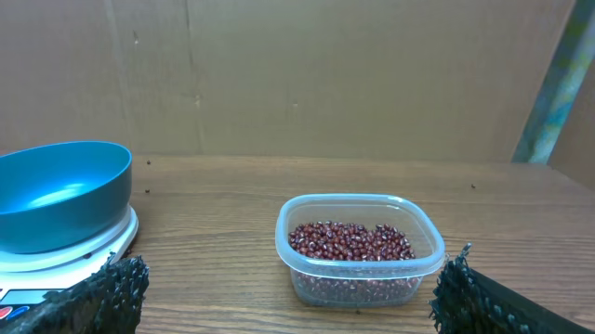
Input: Which of the image's two halves, right or left, should you print if you want the blue bowl seen at <65, 179> in the print?
Output: left
Input: To move the white scale seen at <40, 273> toward the middle of the image, do I slide it right or left?
Output: right
Input: Pushing it away from the image centre, which direction does the white scale seen at <40, 273> go: right or left?
Output: left
